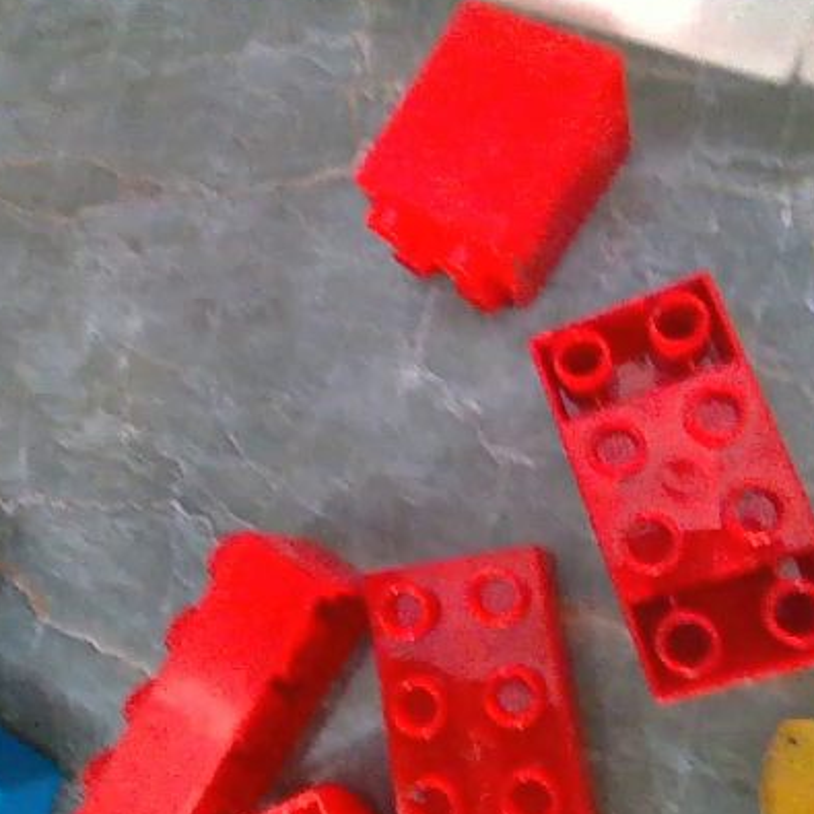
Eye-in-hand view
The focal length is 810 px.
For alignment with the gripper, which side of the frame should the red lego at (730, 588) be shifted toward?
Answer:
left
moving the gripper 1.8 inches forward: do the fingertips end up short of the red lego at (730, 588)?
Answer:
nope
